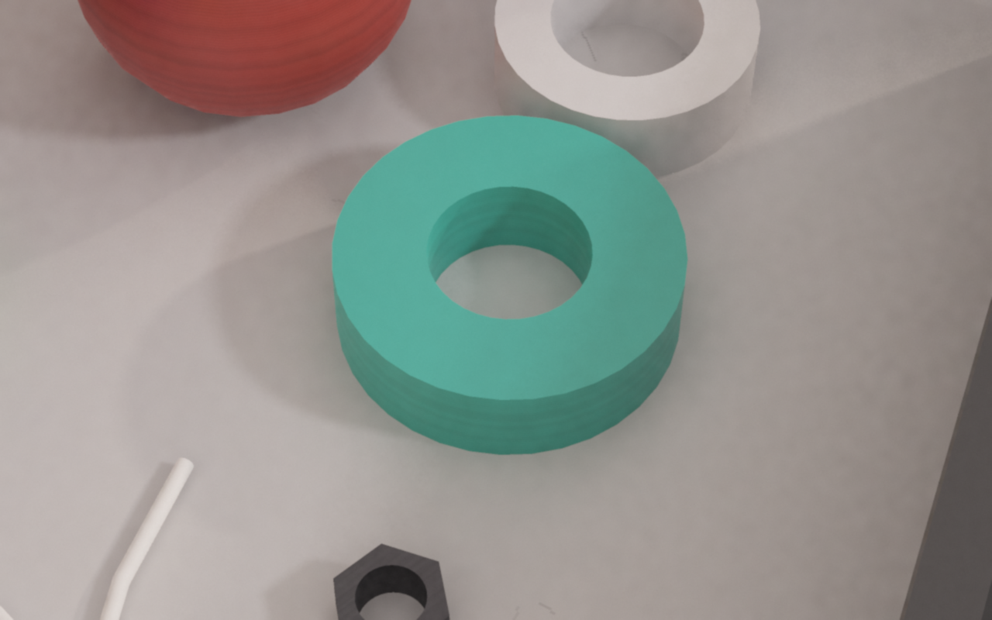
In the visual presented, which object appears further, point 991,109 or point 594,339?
point 991,109

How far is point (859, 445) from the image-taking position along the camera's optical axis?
451mm

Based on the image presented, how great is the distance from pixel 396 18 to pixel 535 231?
0.168 feet

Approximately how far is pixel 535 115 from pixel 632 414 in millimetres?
69

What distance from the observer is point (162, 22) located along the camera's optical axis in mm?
456

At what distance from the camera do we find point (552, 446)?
0.449m

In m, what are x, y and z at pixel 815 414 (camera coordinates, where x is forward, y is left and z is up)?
(0.455, -0.062, -0.020)

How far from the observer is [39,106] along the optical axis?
0.500 meters

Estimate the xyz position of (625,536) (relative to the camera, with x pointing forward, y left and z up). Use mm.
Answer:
(439, -24, -42)

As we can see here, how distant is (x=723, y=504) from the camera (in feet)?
1.455

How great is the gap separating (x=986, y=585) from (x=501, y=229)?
156mm

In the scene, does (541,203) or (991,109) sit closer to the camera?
(541,203)

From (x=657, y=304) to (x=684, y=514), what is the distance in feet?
0.130

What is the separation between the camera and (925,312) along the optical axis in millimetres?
470

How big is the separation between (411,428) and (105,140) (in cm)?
9.7

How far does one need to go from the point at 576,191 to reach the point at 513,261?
23mm

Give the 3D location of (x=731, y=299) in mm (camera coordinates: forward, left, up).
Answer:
(471, -47, 2)

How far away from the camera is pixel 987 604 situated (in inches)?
16.85

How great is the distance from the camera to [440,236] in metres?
0.464

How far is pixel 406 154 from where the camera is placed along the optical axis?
46.8 centimetres
